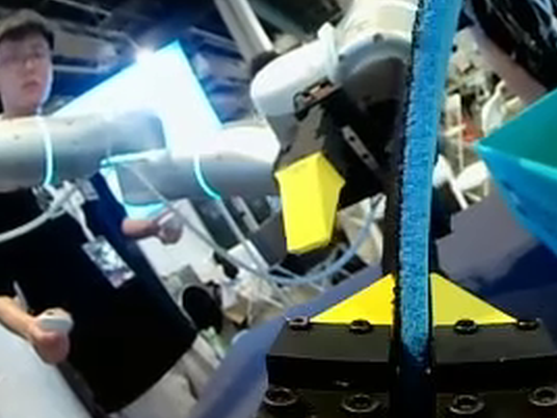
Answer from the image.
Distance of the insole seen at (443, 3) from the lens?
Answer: approximately 68 millimetres
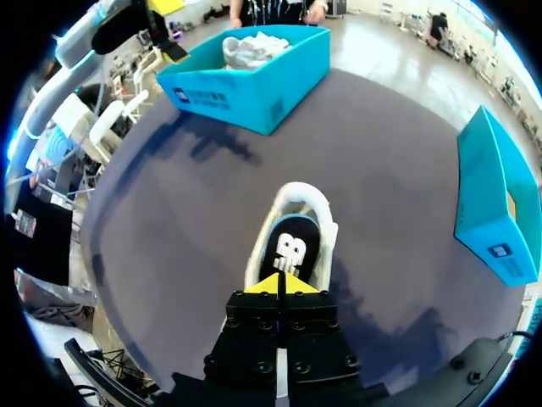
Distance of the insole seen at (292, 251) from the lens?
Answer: approximately 166 millimetres
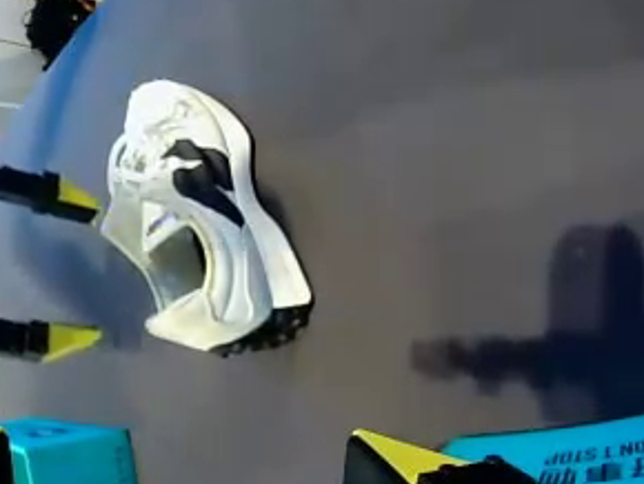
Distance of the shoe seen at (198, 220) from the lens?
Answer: approximately 332 millimetres
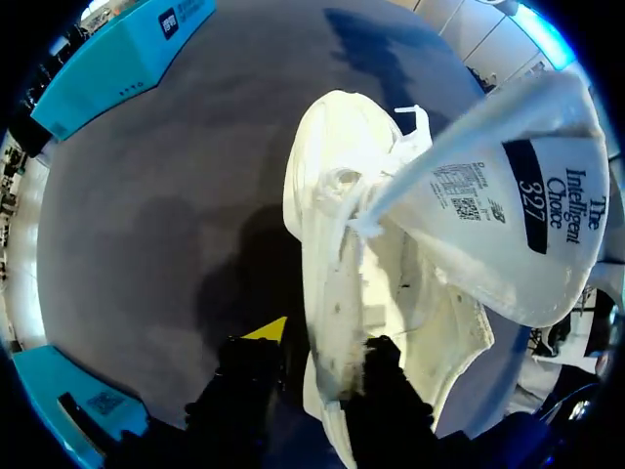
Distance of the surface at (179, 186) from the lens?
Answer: approximately 159 millimetres
